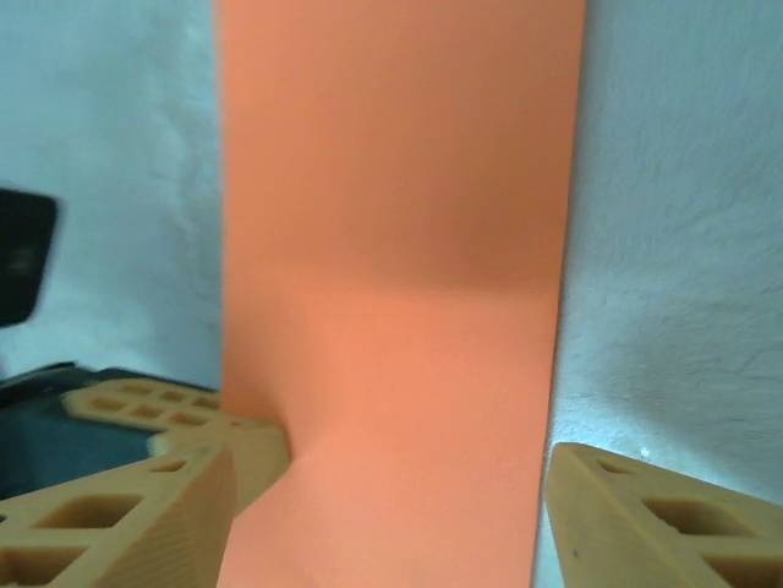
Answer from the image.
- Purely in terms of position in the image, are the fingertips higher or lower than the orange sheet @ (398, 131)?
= lower
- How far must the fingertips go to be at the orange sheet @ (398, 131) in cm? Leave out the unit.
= 8.0
